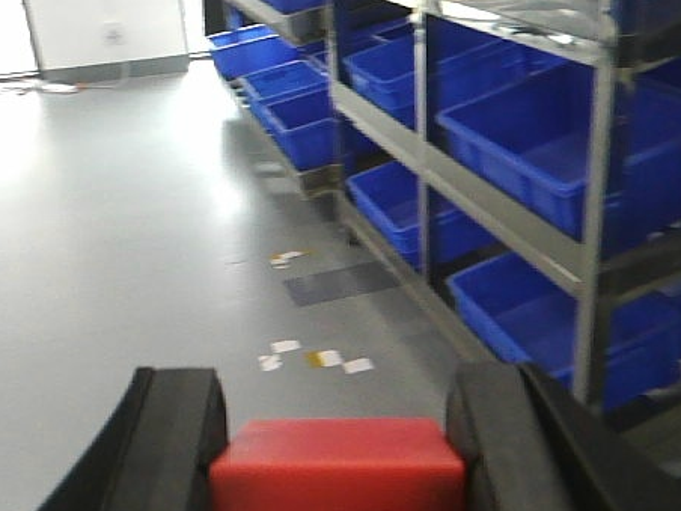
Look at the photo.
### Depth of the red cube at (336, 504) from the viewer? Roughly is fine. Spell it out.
ten centimetres

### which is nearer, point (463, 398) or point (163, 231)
point (463, 398)

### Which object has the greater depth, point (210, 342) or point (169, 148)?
point (169, 148)

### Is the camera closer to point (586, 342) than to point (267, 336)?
yes

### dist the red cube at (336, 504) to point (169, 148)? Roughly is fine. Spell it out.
three hundred forty-five centimetres

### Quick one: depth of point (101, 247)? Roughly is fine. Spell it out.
two hundred fifty-nine centimetres

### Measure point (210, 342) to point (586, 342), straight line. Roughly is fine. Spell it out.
one hundred twelve centimetres

